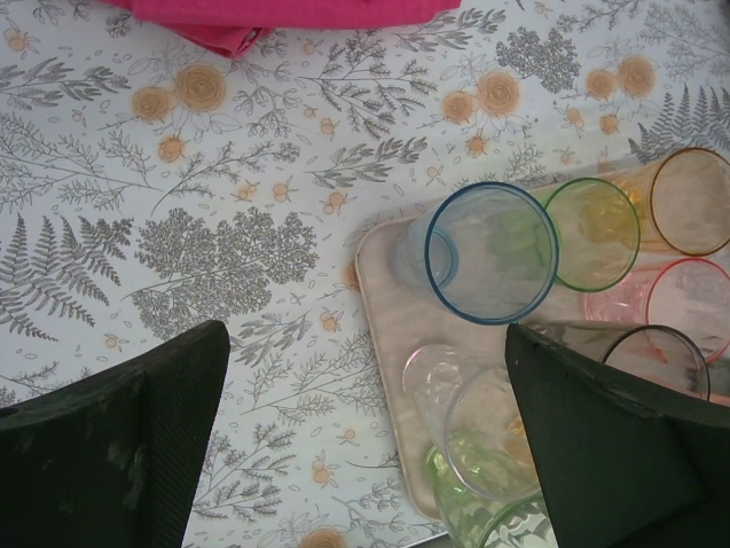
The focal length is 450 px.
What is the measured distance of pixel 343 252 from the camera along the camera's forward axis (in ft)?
1.271

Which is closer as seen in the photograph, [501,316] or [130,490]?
[130,490]

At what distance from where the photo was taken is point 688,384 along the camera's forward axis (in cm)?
29.4

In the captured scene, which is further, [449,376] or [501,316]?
[449,376]

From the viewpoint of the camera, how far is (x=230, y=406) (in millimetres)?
372

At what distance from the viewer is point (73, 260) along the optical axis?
1.147 ft

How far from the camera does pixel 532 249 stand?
278mm

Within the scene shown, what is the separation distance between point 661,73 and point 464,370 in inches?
15.17

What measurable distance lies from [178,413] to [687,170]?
1.269 feet

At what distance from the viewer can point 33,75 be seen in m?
0.343

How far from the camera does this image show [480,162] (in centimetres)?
40.9

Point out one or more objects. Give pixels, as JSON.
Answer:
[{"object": "tall blue transparent tumbler", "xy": [492, 251]}]

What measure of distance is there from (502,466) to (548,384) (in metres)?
0.208

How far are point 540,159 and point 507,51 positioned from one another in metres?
0.105

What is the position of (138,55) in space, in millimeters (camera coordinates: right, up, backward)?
(-183, 176, -356)

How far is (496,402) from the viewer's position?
0.352 meters

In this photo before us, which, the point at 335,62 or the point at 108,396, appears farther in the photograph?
the point at 335,62

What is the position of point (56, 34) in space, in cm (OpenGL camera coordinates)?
(-24.1, 18.7, -34.6)
